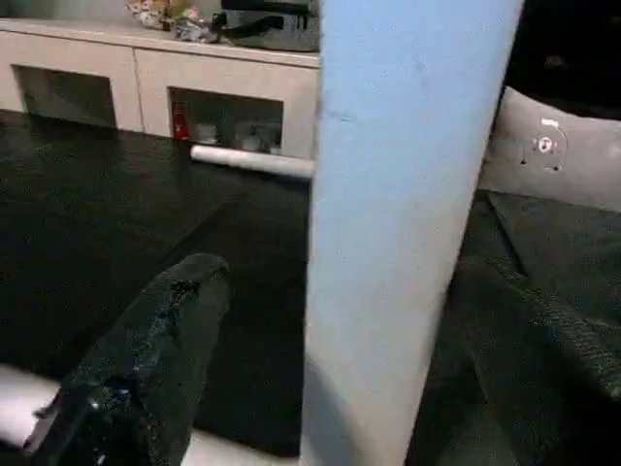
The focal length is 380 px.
> What's the z-distance of pixel (563,405) from the camera, in cm?
6.6 centimetres.
> How far would I have to move to get from pixel (519,377) to pixel (534,367) in a straight line, in cm?
0.4 centimetres.
> Which is closer to where the photo was taken from, pixel (534,367) or pixel (240,22)?
Pixel (534,367).
> What is the depth value of pixel (579,381), in cm?
6.4 centimetres.
> From pixel (248,18), how far is pixel (240,22), in cm?
1.5 centimetres.
> Pixel (519,377) — depth, in cm?
7.5 centimetres.
> Give the 3D distance separating pixel (536,416) and pixel (579,381). [cm]
1.3 centimetres.
> pixel (536,416) or pixel (248,18) nearer to camera
Pixel (536,416).
